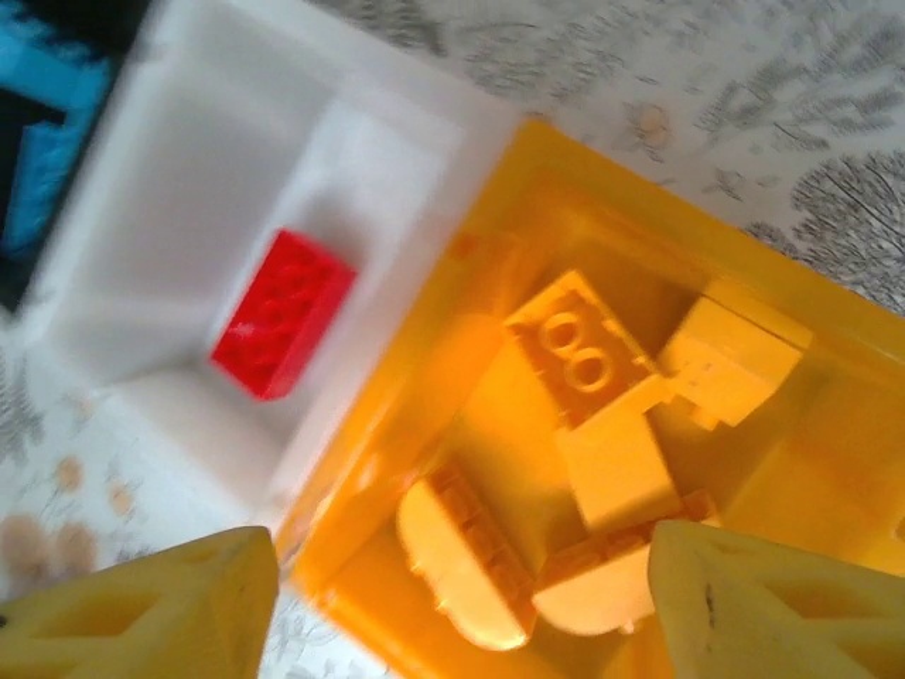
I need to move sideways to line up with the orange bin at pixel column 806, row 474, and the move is 3.9 in right.
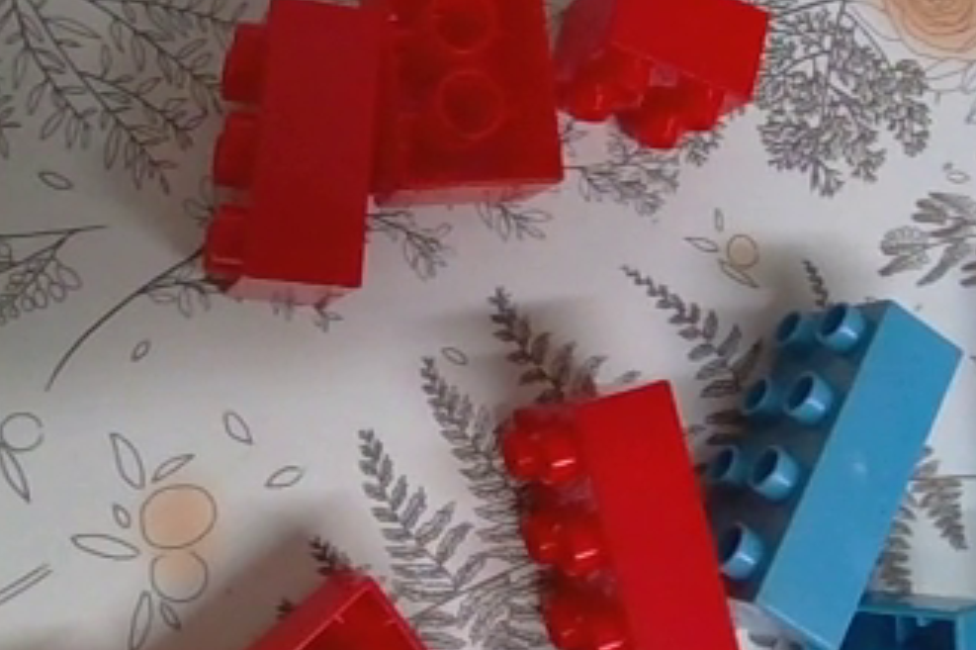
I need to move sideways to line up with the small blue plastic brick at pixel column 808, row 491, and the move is 2.2 in right.
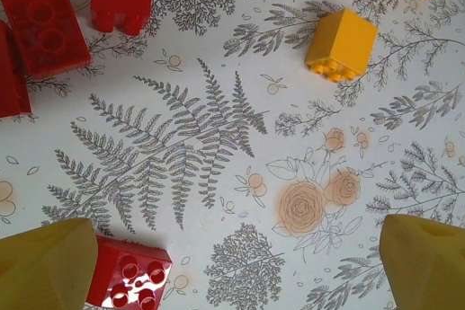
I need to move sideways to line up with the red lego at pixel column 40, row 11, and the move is 4.1 in left.
